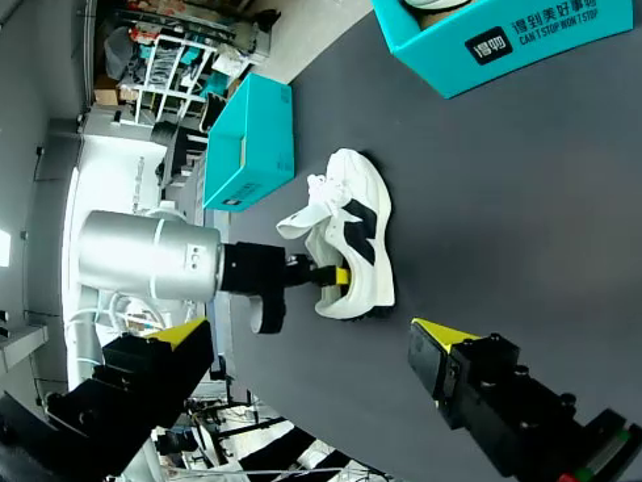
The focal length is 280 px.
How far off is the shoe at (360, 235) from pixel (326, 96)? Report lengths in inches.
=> Straight line: 14.9 inches.
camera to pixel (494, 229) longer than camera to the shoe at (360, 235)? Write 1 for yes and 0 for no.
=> 0
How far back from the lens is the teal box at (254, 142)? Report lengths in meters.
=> The camera is 0.613 meters from the teal box at (254, 142).
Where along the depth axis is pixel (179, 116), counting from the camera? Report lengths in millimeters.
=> Close to 4053 millimeters.
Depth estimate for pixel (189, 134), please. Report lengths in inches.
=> I'd say 140.5 inches.
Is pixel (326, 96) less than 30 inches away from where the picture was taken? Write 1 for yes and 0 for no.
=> 1
